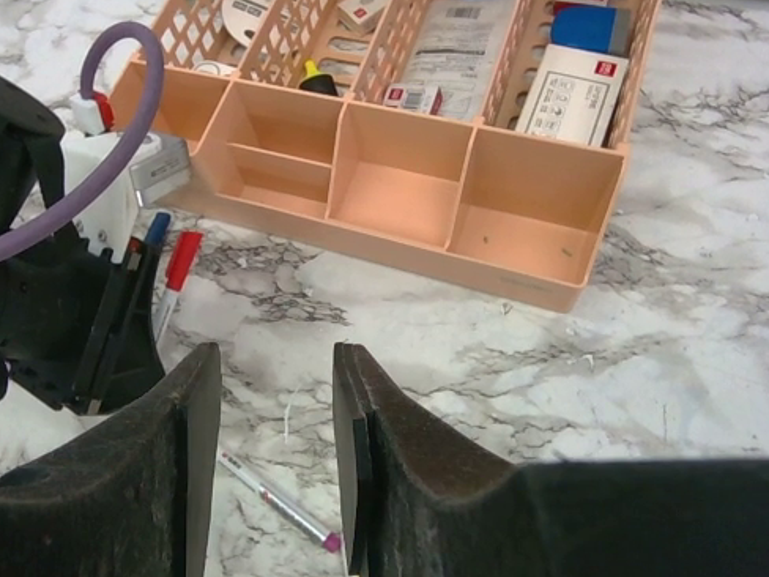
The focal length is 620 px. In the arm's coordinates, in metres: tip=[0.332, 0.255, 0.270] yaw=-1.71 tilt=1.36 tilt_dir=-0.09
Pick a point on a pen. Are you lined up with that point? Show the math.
Pen: pixel (308, 524)
Going straight down, the gripper lands at: (374, 499)
Gap right in the picture ≈ -0.039 m
Gap up in the picture ≈ -0.013 m
Picture right, in the arm's axes = (cos(yaw), sin(yaw)) = (cos(-1.71), sin(-1.71)) = (-0.139, -0.990)
Picture up, in the arm's axes = (-sin(yaw), cos(yaw)) = (0.990, -0.139)
Move = gap right * picture right + gap up * picture up = -0.039 * (-0.139, -0.990) + (-0.013) * (0.990, -0.139) = (-0.007, 0.040) m
Goal = tip + move = (0.332, 0.255) + (-0.007, 0.040) = (0.325, 0.295) m
Distance to move = sqrt((-0.007)^2 + 0.040^2) = 0.041 m
Lined up (within 0.02 m)? 0.041 >= 0.02, so no
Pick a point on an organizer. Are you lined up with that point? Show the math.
Organizer: pixel (482, 205)
Going straight down, the gripper lands at: (374, 499)
Gap right in the picture ≈ 0.088 m
Gap up in the picture ≈ 0.188 m
Picture right, in the arm's axes = (cos(yaw), sin(yaw)) = (cos(-1.71), sin(-1.71)) = (-0.139, -0.990)
Picture up, in the arm's axes = (-sin(yaw), cos(yaw)) = (0.990, -0.139)
Move = gap right * picture right + gap up * picture up = 0.088 * (-0.139, -0.990) + 0.188 * (0.990, -0.139) = (0.174, -0.113) m
Goal = tip + move = (0.332, 0.255) + (0.174, -0.113) = (0.506, 0.142) m
Distance to move = sqrt(0.174^2 + (-0.113)^2) = 0.207 m
Lined up (within 0.02 m)? 0.207 >= 0.02, so no
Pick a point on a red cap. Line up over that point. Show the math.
Red cap: pixel (178, 268)
Going straight down, the gripper lands at: (374, 499)
Gap right in the picture ≈ -0.116 m
Gap up in the picture ≈ 0.143 m
Picture right, in the arm's axes = (cos(yaw), sin(yaw)) = (cos(-1.71), sin(-1.71)) = (-0.139, -0.990)
Picture up, in the arm's axes = (-sin(yaw), cos(yaw)) = (0.990, -0.139)
Move = gap right * picture right + gap up * picture up = -0.116 * (-0.139, -0.990) + 0.143 * (0.990, -0.139) = (0.158, 0.095) m
Goal = tip + move = (0.332, 0.255) + (0.158, 0.095) = (0.490, 0.350) m
Distance to move = sqrt(0.158^2 + 0.095^2) = 0.184 m
Already lined up (within 0.02 m)? 0.184 >= 0.02, so no
